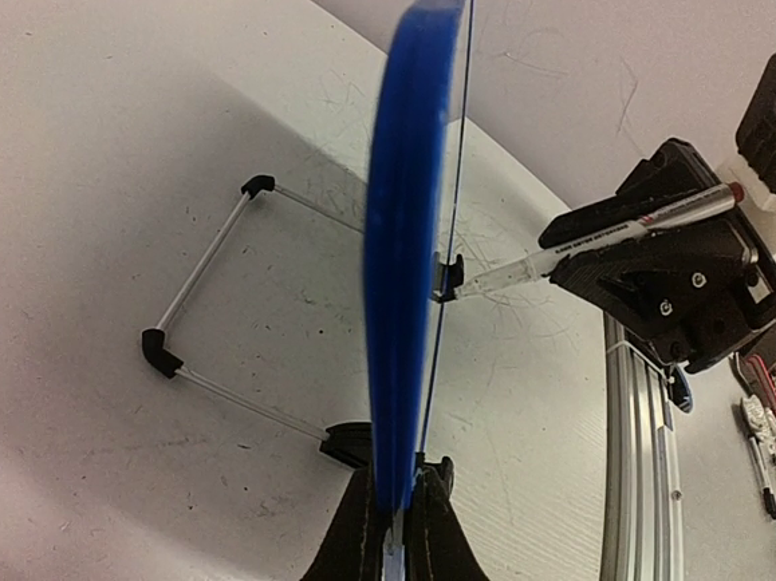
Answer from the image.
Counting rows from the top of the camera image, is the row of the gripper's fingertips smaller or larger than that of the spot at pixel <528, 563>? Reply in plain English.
The row number is smaller for the gripper's fingertips.

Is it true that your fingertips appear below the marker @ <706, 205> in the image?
Yes.

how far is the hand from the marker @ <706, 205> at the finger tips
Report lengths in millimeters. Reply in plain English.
Right now, the marker @ <706, 205> is 151 millimeters from the gripper tips.

